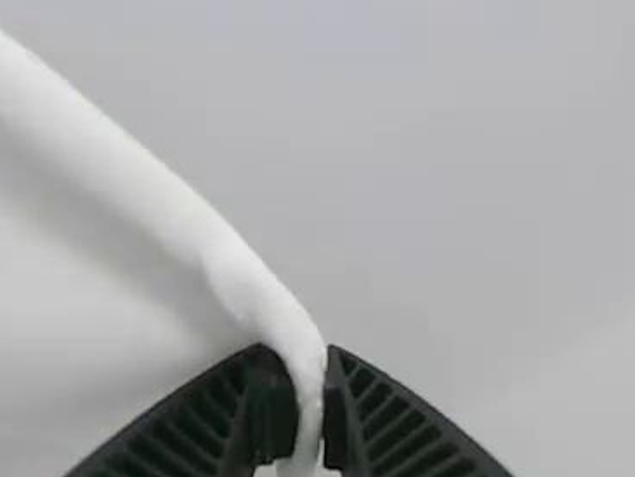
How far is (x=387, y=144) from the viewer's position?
2.047 ft

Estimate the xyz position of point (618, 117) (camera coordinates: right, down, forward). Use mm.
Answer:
(247, -100, 627)

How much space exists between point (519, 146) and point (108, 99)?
0.325 meters

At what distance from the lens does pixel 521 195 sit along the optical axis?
2.164 feet

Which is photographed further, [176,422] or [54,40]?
[54,40]

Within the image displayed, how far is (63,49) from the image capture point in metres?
0.563

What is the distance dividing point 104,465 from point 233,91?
51.2cm

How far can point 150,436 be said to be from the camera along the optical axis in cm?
10.3

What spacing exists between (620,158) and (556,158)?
0.057 metres

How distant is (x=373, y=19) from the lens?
0.567m

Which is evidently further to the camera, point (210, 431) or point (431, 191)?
point (431, 191)

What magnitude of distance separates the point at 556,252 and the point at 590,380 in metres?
0.125

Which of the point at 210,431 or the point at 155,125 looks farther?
the point at 155,125

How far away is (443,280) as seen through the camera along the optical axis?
2.303 feet

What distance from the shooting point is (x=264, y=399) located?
4.64 inches

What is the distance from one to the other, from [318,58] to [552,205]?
246 mm

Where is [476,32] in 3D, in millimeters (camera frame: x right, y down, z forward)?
(119, -155, 578)

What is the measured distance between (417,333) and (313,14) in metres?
0.320

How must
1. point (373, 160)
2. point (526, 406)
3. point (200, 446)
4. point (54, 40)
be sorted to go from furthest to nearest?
point (526, 406), point (373, 160), point (54, 40), point (200, 446)

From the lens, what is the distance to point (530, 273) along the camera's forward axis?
0.705 meters

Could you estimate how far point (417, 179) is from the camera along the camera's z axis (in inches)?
25.34

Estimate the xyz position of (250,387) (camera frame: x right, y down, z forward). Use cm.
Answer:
(-1.0, 2.2, 11.6)

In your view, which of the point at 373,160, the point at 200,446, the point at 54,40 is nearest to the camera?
the point at 200,446
